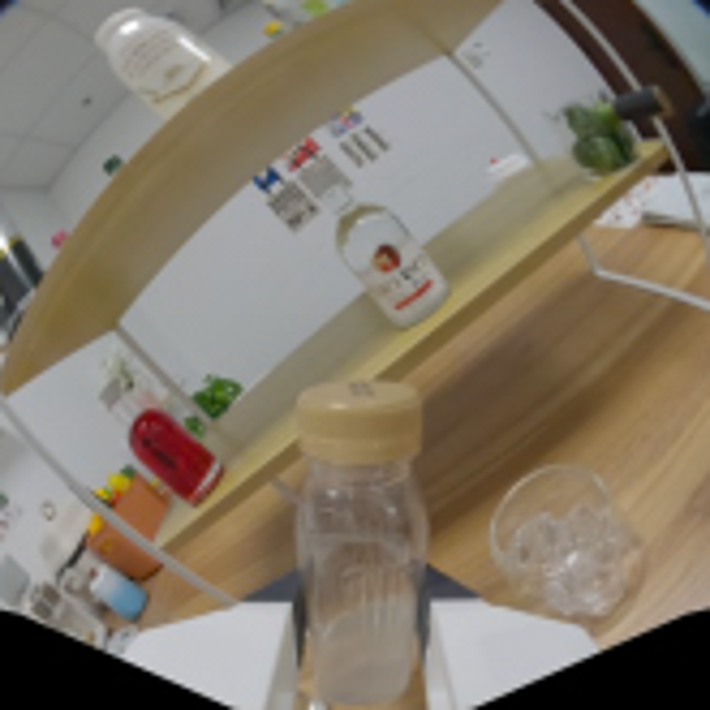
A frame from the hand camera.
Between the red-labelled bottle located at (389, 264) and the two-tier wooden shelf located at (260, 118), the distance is 14 cm.
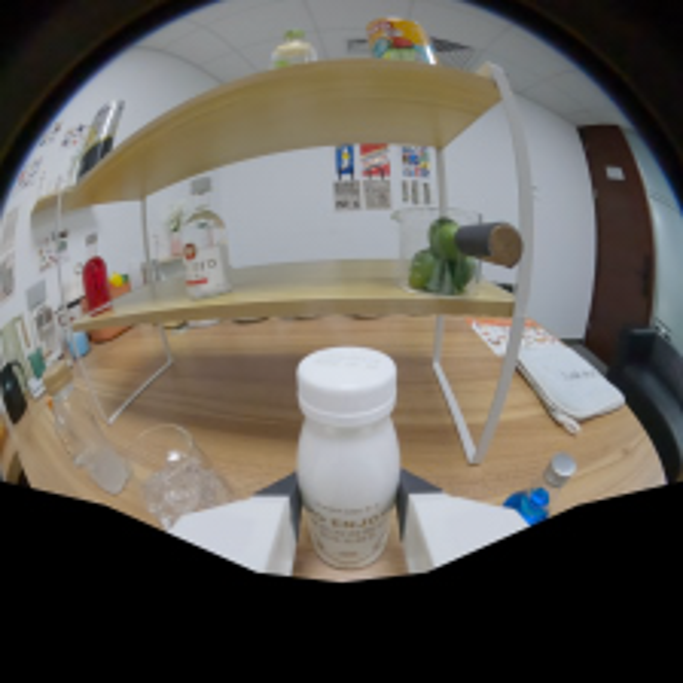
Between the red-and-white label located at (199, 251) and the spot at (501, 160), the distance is 235 cm.
